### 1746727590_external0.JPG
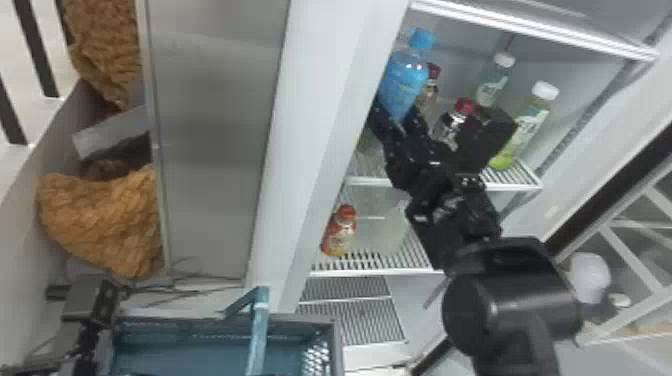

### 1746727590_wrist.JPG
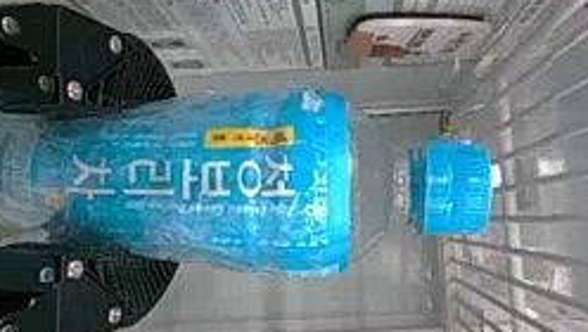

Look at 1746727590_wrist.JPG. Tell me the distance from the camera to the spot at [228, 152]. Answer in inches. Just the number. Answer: 5.1
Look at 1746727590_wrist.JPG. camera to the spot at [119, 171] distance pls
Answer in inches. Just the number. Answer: 5.4
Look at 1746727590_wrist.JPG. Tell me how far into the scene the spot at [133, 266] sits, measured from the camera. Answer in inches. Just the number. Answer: 5.9
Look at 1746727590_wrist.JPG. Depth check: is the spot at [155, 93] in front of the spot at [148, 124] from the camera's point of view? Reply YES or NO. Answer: NO
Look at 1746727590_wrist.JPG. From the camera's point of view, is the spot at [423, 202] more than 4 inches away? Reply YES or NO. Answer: YES
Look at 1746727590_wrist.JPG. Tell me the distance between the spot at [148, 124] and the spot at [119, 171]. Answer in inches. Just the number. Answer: 0.6
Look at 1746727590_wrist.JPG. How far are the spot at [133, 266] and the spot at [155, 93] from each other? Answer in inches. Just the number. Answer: 2.2
